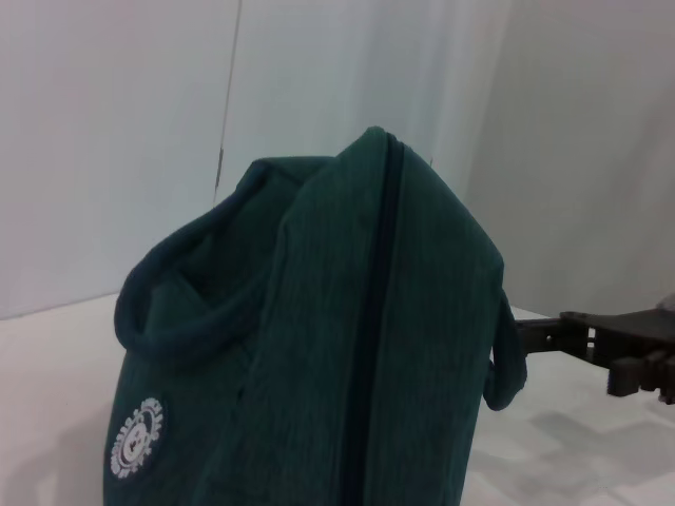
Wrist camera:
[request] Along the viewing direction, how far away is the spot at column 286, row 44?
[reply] 73 centimetres, roughly.
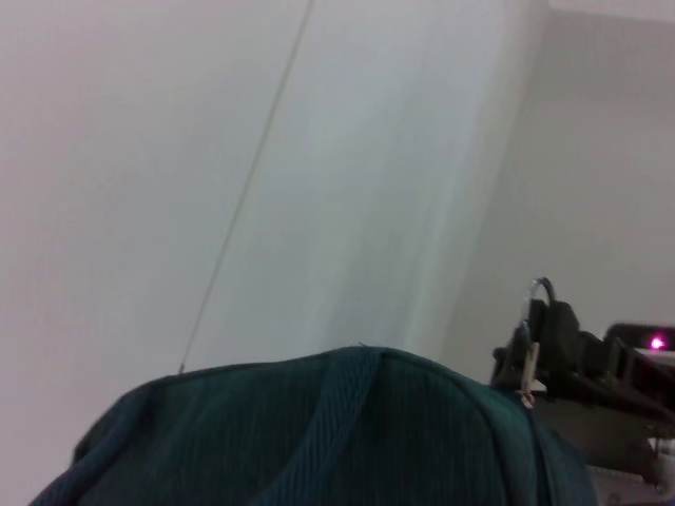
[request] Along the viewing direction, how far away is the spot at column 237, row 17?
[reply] 56 centimetres, roughly.
